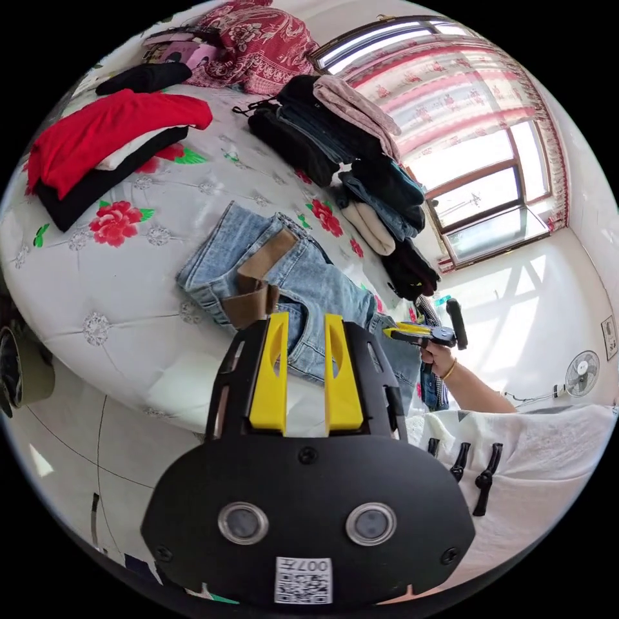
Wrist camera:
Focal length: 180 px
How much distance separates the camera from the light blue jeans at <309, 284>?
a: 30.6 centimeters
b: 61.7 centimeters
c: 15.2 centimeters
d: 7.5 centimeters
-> a
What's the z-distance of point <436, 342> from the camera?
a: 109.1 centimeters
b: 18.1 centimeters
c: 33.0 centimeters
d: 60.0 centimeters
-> c
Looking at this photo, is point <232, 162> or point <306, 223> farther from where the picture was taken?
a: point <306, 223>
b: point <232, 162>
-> a
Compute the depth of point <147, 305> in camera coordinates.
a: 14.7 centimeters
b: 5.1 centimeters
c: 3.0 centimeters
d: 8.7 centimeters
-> a
